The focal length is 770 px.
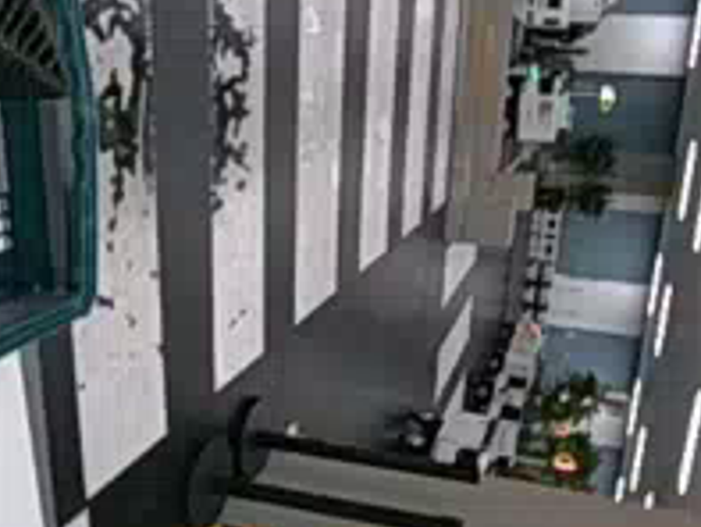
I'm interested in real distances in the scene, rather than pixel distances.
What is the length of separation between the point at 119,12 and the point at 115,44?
0.259ft

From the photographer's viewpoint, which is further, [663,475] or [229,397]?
[663,475]

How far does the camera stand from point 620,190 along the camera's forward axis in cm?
1388.4

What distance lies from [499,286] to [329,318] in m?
8.091

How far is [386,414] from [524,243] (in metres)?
9.457

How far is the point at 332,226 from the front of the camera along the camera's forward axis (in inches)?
143.45

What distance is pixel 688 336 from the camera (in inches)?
381.29

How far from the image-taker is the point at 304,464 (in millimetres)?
3269

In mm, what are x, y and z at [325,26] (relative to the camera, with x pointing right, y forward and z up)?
(-102, 3249, 968)

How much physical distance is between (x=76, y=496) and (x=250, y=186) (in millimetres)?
1233

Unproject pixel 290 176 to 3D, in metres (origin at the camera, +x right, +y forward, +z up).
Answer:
(-0.236, 3.058, 0.337)

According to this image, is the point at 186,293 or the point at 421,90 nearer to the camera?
the point at 186,293

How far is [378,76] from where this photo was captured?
4.091m

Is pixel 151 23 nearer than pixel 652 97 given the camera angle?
Yes

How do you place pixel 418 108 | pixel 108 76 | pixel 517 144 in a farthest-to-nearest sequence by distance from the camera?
1. pixel 517 144
2. pixel 418 108
3. pixel 108 76

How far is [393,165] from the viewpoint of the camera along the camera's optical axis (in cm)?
457.0

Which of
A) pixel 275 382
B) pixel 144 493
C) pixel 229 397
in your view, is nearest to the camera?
pixel 144 493

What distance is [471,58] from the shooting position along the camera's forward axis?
643.6 cm

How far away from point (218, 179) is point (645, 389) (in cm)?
1167.1

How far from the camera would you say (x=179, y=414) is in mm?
2385

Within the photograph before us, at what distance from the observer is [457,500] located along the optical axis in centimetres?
301.8

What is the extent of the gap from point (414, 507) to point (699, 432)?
20.452ft

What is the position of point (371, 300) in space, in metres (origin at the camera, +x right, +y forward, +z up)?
(0.124, 4.487, -0.222)
